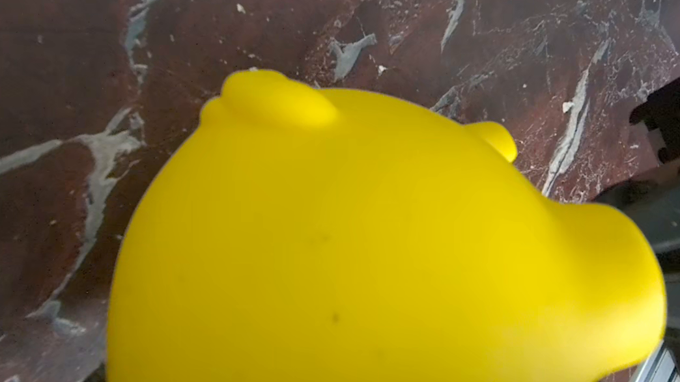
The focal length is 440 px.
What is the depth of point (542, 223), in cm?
7.9
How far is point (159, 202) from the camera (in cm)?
7.8
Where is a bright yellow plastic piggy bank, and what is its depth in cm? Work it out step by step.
Position in the image: (312, 194)
Opposite edges: (110, 296), (664, 301)
Size in pixels = sqrt((664 - 110)^2 + (301 - 296)^2) = 554 px
Real size ≈ 9.8 cm
Depth = focal length * real size / size in pixels = 440 * 9.8 / 554 = 7.8 cm
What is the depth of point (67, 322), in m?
0.134
